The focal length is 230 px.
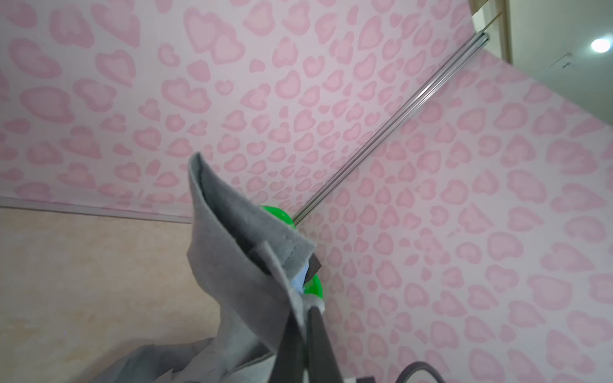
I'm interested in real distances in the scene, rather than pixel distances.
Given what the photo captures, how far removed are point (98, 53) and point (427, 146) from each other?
2.761 feet

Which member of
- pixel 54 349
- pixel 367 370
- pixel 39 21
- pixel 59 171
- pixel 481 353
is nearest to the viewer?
pixel 39 21

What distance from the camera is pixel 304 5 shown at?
473 mm

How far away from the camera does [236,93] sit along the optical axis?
54.7cm

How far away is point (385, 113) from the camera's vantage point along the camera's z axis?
79.7 centimetres

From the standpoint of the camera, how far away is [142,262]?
1.923 ft

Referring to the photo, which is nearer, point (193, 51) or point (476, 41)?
point (193, 51)

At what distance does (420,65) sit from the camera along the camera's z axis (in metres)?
0.702

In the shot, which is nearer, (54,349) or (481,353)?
(54,349)

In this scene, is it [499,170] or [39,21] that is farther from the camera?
[499,170]

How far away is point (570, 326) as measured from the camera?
1.668ft

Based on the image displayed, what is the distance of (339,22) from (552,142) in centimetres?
58.4

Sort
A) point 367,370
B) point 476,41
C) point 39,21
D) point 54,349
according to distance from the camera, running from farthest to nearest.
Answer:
point 367,370 > point 476,41 > point 54,349 > point 39,21

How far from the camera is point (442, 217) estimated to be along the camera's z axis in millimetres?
703

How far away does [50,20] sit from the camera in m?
0.344

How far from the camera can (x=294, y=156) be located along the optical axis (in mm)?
777

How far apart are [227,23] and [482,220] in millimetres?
762

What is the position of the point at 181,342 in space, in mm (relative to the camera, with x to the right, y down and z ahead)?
(-292, 329, 543)

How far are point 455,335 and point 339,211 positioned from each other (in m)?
0.498

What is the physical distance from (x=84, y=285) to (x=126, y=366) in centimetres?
18.9

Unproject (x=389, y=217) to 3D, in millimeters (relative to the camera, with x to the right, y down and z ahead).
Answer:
(284, 82, 804)

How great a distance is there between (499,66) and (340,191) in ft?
1.972

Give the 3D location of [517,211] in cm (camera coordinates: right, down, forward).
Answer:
(53.5, 4.7, 59.4)
